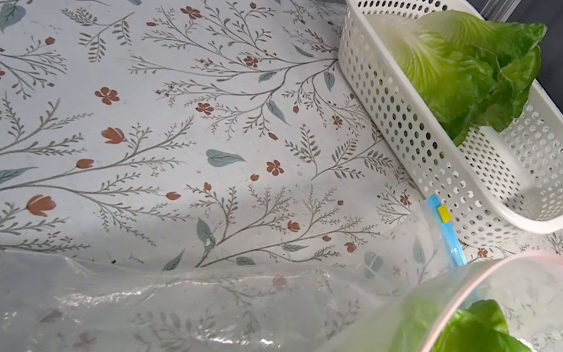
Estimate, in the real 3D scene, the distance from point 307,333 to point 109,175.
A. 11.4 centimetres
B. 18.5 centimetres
B.
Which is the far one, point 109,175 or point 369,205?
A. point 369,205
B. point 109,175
A.
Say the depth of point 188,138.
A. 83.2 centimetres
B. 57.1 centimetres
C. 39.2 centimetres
C.
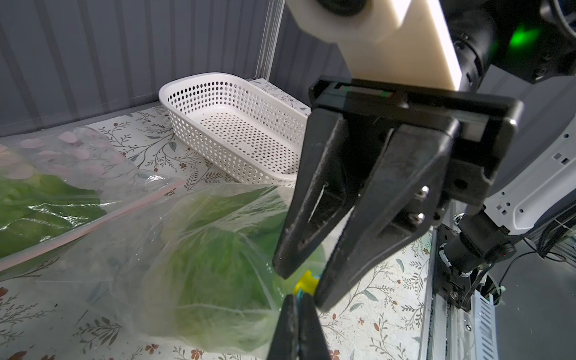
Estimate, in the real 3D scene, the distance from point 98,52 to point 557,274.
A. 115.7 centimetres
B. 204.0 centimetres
A.
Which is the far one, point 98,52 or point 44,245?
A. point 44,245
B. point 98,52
B.
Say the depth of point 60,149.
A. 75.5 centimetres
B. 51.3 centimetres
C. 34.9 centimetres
C.
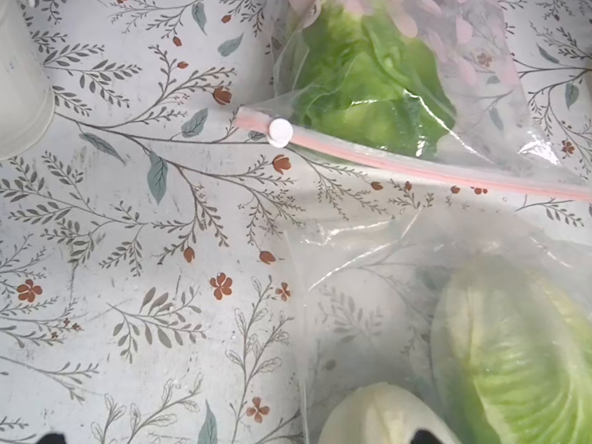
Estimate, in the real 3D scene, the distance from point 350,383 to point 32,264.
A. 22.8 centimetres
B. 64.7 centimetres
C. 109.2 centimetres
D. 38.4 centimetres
A.
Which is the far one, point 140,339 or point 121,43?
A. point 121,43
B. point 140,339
A.
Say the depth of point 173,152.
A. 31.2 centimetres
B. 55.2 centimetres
A.
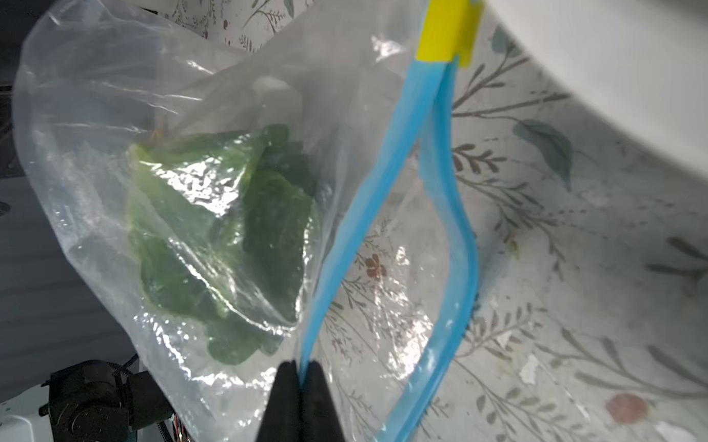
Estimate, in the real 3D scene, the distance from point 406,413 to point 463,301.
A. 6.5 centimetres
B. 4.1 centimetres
A.
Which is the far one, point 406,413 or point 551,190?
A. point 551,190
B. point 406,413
B.
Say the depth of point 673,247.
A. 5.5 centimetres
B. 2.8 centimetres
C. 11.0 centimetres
C.
